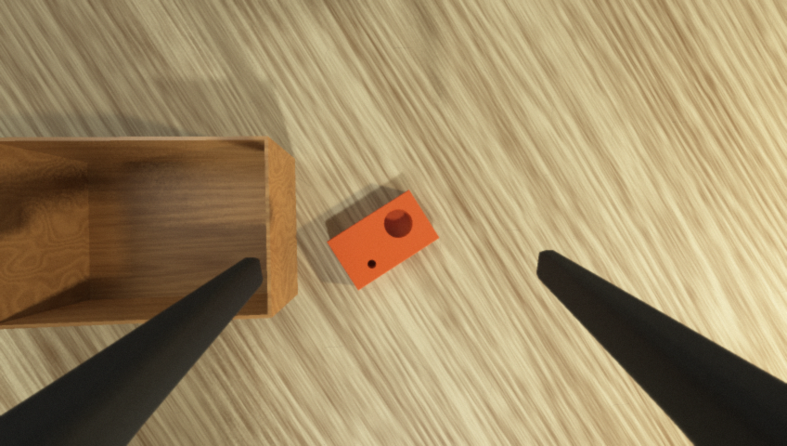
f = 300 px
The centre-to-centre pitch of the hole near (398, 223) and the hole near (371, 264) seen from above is 3 centimetres.
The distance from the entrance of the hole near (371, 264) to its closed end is 1 centimetre.
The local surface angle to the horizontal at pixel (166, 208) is 0°.
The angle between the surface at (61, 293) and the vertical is 0°.
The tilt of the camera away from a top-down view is 4°.
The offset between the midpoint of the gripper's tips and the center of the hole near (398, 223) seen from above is 2 centimetres.
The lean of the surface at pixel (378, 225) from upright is 90°.
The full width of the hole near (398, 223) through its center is 2 centimetres.
